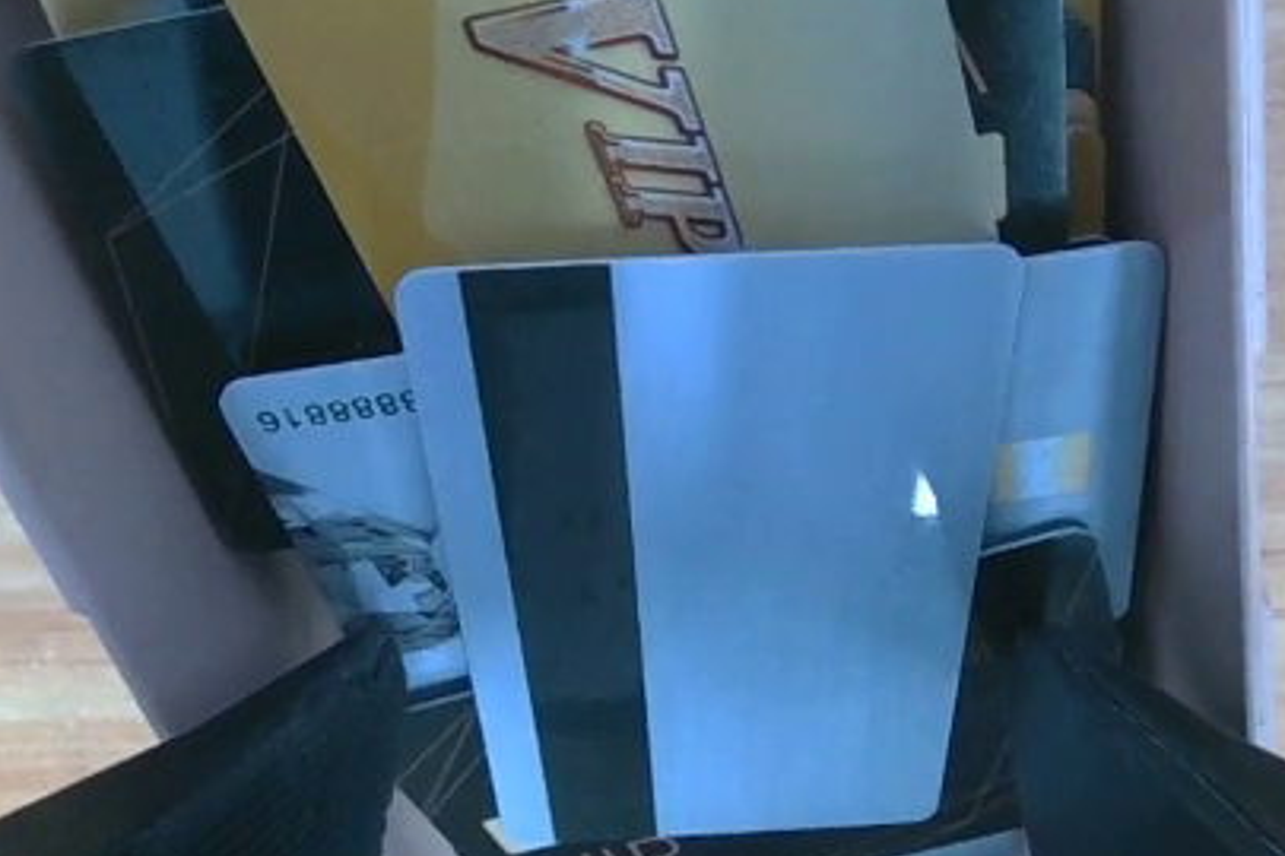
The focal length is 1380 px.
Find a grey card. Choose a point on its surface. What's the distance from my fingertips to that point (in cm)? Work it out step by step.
Where the fingertips would meet: pixel (700, 629), depth ≈ 14.9 cm
Grey card: pixel (705, 420), depth ≈ 12.8 cm
Ahead = object depth - fingertip depth = 12.8 - 14.9 = -2.1 cm
Right of the fingertips ≈ 0.1 cm
Down from the fingertips ≈ -2.2 cm
Distance = sqrt(ahead^2 + right^2 + down^2) = sqrt((-2.1)^2 + 0.1^2 + (-2.2)^2) = 3.0 cm
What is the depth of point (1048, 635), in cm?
13.4
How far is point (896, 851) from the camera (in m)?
0.181
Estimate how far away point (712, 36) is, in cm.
11.1
